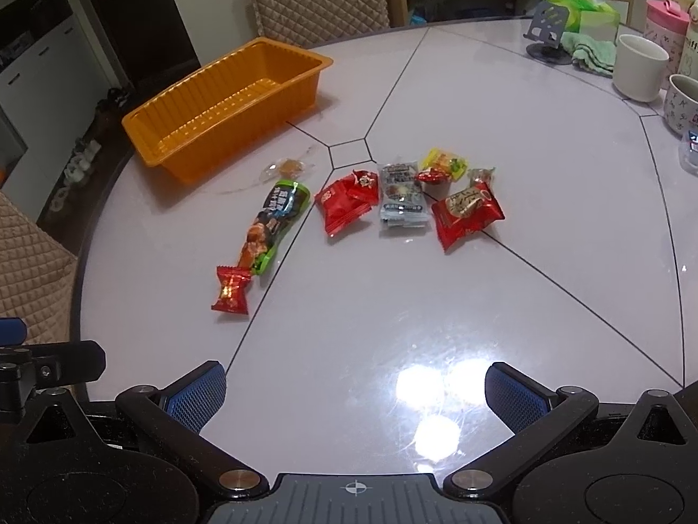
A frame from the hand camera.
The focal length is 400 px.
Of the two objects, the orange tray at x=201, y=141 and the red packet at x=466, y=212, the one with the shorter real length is the red packet.
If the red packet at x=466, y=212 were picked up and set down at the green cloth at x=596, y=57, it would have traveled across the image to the right.
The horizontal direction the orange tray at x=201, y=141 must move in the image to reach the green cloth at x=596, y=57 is right.
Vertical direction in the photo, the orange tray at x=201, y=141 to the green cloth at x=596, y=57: up.
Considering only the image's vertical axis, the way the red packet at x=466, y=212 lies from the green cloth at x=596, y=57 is down.
